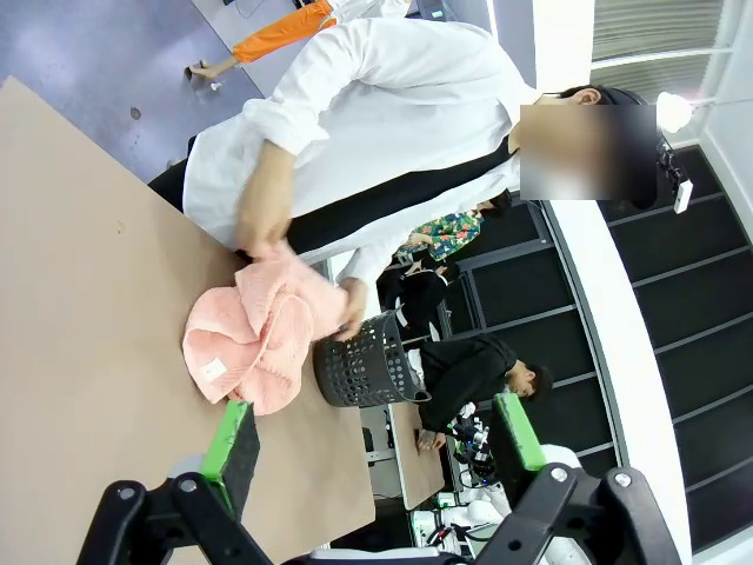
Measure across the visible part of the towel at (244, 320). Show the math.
Physical size ≈ 21.1 cm
Endpoints: (209, 291), (301, 366)
Size in pixels = √((301 - 209)² + (366 - 291)²) = 119 px
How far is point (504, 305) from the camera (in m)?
4.839
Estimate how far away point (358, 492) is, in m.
1.081
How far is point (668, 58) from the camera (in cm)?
307.5
